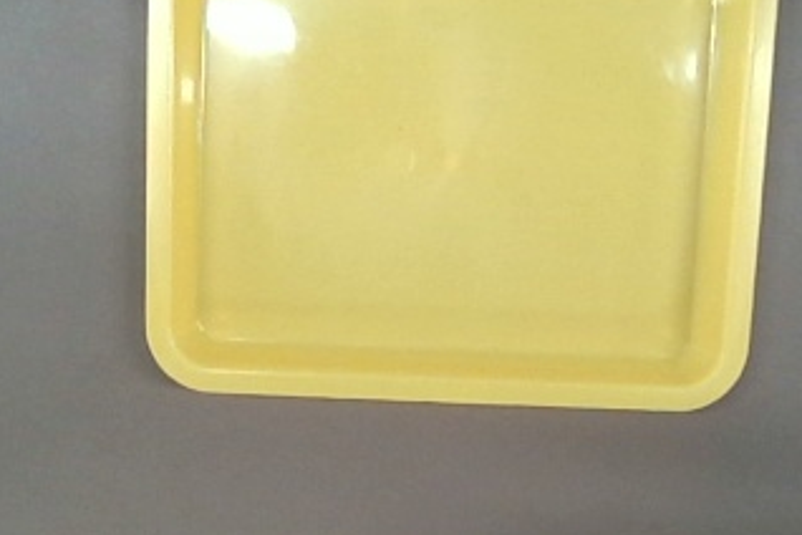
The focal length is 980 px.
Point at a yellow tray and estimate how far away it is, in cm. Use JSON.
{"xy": [457, 152], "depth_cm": 55.6}
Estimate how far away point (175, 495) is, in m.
0.581
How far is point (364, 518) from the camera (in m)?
0.581
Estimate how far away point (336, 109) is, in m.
0.553
